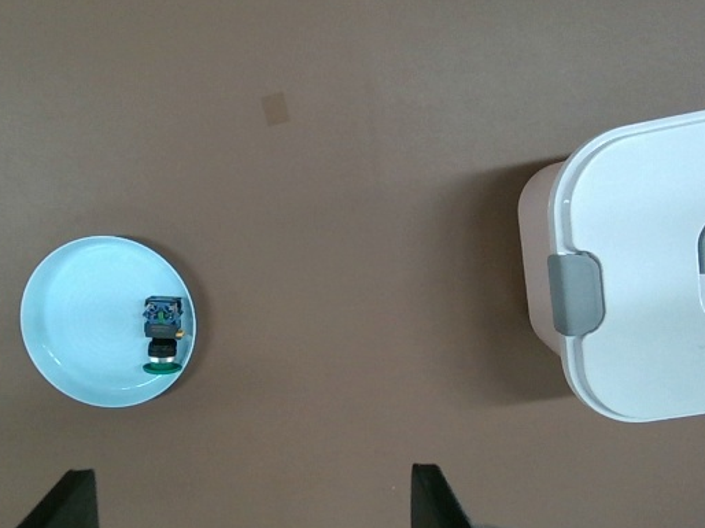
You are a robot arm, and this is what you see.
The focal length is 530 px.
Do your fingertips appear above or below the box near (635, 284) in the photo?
In the photo, the fingertips are below the box near (635, 284).
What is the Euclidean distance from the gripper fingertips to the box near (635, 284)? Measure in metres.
The box near (635, 284) is 0.358 m away.
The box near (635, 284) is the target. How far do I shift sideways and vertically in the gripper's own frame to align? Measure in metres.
Shift 0.268 m right and 0.034 m up.
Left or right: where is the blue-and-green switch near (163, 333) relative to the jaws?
Easy: left.
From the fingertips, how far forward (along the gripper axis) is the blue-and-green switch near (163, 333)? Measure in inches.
That'd be 14.7 in.
